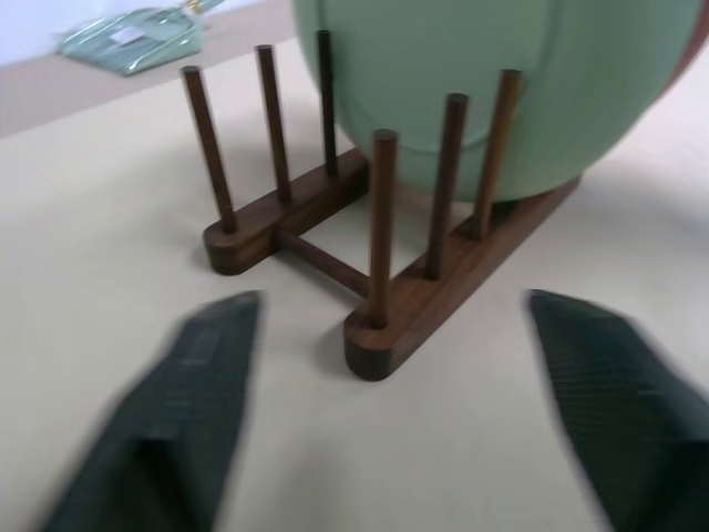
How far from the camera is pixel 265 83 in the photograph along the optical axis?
0.20m

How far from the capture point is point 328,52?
8.55 inches

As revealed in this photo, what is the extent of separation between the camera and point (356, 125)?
237 mm

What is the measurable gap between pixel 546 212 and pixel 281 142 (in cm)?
15.1

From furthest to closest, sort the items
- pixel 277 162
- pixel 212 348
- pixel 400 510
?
pixel 277 162, pixel 400 510, pixel 212 348

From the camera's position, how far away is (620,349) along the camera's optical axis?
0.07m

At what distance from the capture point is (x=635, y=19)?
14.5 centimetres

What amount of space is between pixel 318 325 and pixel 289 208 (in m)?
0.07

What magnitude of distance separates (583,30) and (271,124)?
0.437ft

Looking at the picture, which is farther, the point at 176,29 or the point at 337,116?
the point at 176,29

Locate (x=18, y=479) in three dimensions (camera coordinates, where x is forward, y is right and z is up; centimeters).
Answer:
(13.9, -10.7, -6.7)

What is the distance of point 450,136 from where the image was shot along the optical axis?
150 millimetres

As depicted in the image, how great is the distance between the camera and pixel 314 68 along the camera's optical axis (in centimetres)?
23.4

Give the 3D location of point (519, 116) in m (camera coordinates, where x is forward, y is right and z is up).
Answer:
(0.176, 0.066, 0.062)

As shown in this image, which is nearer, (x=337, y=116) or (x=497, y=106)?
(x=497, y=106)

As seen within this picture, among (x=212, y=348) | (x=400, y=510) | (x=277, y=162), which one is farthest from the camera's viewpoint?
(x=277, y=162)

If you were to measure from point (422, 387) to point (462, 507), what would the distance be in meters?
0.04

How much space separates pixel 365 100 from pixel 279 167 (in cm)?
5.5

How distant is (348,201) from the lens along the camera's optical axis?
26.5 centimetres

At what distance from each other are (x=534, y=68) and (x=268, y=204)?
0.14m

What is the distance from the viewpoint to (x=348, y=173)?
0.26 m

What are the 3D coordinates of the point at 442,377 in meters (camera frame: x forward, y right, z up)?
(0.170, 0.034, -0.042)

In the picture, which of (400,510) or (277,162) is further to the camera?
(277,162)
